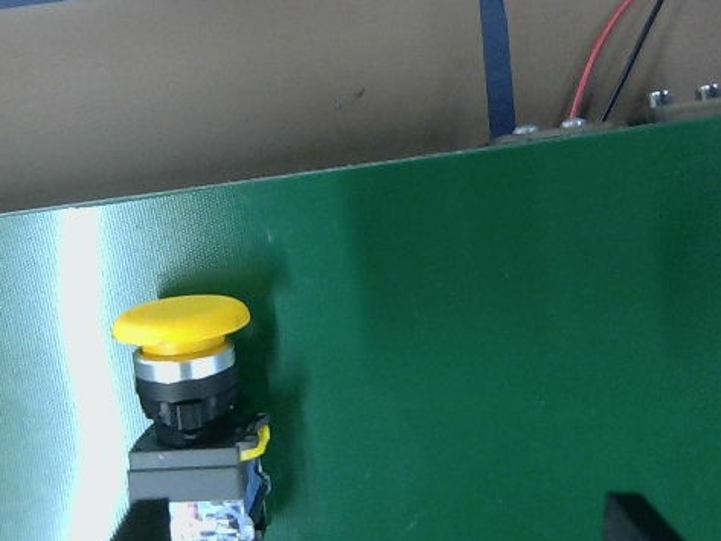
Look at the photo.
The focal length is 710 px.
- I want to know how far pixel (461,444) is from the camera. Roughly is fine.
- about 23 cm
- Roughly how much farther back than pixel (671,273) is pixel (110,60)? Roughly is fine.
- about 7 cm
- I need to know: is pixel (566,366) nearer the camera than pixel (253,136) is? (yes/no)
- yes
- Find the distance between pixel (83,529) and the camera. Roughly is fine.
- about 23 cm
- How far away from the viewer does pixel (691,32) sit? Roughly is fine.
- about 28 cm
